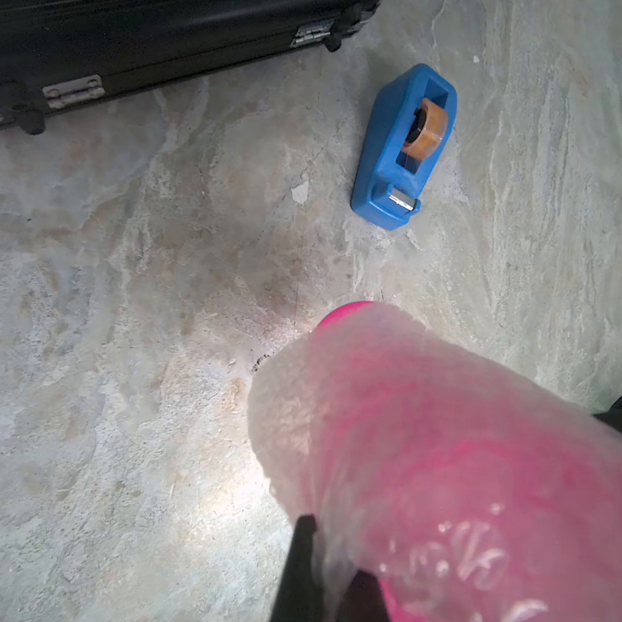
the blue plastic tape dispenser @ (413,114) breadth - 0.066m.
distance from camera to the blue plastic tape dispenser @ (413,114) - 0.300m.
